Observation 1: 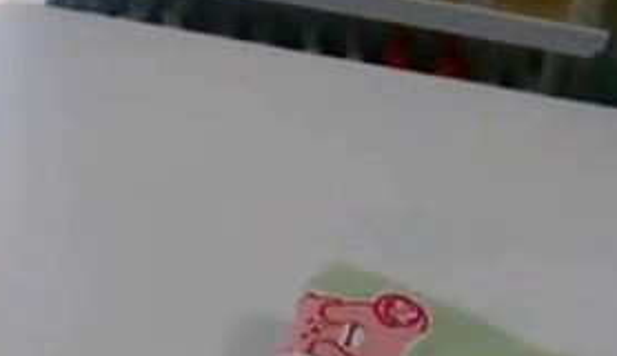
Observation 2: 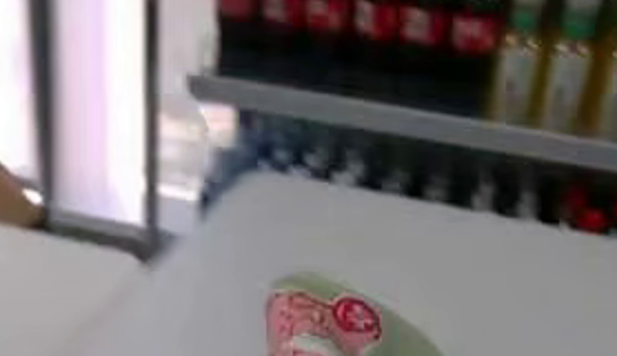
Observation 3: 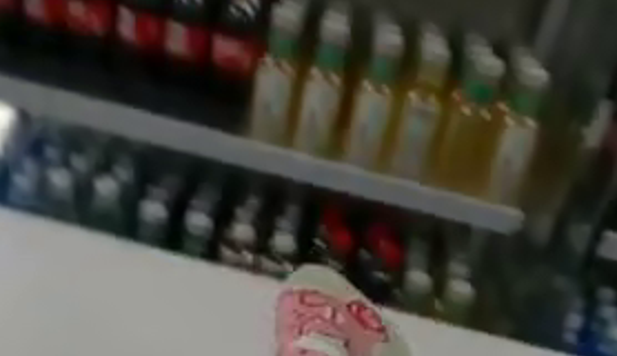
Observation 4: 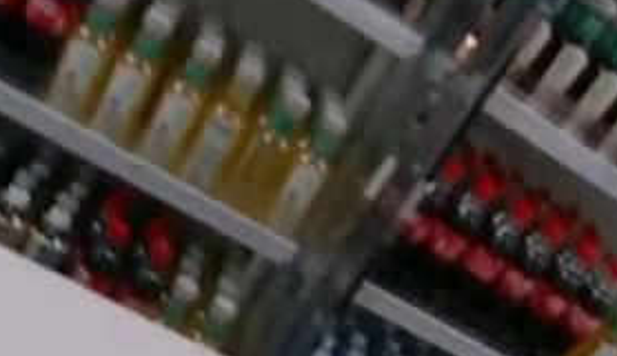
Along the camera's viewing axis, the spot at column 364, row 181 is 103 centimetres out.
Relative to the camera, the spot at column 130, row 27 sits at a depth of 106 centimetres.
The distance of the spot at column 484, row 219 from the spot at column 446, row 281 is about 12 centimetres.
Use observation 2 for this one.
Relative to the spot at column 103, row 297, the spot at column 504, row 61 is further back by 63 centimetres.
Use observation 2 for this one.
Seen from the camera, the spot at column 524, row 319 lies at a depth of 44 centimetres.
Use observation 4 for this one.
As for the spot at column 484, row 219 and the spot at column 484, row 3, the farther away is the spot at column 484, row 219.
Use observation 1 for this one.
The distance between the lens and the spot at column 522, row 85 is 130 centimetres.
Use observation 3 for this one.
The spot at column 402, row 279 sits 117 centimetres from the camera.
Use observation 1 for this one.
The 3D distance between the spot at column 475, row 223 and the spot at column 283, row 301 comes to 13 centimetres.
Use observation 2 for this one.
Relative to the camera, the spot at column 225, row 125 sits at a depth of 153 centimetres.
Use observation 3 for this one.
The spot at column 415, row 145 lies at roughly 108 centimetres from the camera.
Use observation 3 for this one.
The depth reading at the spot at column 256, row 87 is 108 centimetres.
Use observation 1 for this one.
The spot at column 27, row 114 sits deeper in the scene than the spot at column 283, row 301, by 11 centimetres.
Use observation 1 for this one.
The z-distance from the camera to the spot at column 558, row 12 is 104 centimetres.
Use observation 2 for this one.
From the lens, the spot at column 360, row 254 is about 50 centimetres away.
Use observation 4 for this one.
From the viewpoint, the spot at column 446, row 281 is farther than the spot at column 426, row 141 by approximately 21 centimetres.
